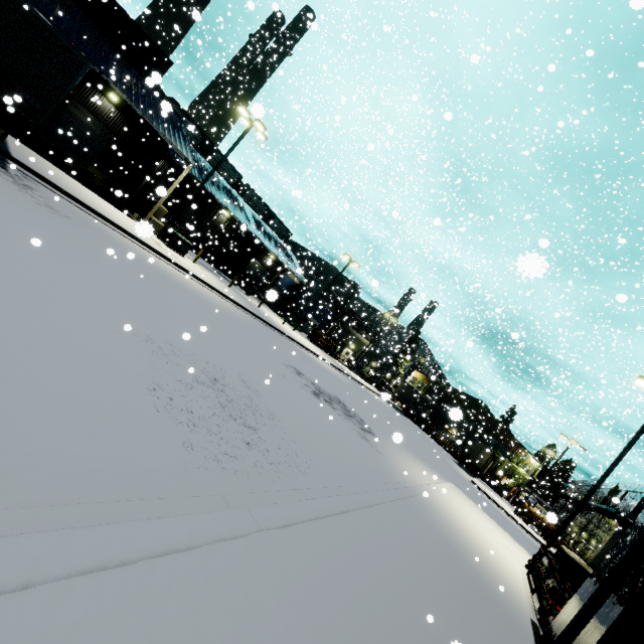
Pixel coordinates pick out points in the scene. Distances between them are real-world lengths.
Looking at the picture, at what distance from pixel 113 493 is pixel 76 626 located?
1.42m

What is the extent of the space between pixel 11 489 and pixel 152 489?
4.28 feet

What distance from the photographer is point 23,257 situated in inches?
249

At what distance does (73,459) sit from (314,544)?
3.19 metres

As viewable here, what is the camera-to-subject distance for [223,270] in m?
36.6

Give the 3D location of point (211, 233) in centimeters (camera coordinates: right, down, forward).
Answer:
(-1340, -1071, 3916)

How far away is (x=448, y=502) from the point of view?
14.0 metres

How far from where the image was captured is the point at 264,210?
4566 cm

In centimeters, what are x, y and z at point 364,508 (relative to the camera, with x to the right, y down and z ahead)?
(91, 397, 685)

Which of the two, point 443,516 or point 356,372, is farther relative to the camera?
point 356,372

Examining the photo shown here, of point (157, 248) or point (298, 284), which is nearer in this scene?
point (157, 248)

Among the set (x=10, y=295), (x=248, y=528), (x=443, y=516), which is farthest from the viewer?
(x=443, y=516)

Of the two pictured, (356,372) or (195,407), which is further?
(356,372)

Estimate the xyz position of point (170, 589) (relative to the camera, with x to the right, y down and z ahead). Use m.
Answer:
(-1.22, 2.15, 2.59)

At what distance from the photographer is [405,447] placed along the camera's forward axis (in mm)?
21188

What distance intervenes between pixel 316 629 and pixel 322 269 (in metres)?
44.5

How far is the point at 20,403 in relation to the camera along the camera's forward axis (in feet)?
11.2

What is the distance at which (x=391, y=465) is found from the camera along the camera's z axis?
13719 mm

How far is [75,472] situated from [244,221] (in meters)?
34.7

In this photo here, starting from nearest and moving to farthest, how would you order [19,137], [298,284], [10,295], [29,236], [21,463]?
[21,463] < [10,295] < [29,236] < [19,137] < [298,284]

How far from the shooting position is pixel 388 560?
5.60 m

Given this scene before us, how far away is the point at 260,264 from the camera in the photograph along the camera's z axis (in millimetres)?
46406

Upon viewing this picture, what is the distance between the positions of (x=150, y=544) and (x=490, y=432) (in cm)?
6134
